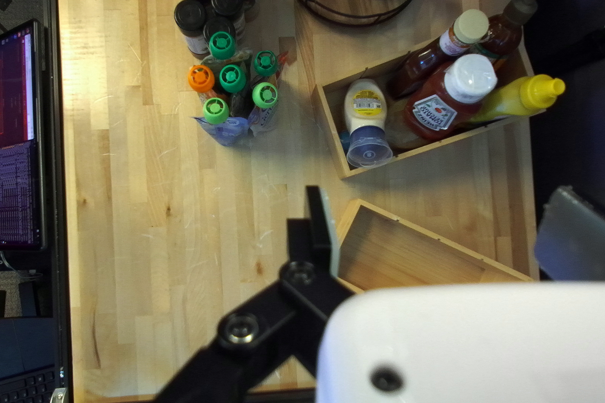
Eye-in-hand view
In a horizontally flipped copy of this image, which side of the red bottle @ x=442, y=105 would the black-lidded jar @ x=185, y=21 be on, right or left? right
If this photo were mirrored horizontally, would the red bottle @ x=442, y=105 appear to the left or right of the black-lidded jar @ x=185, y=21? left
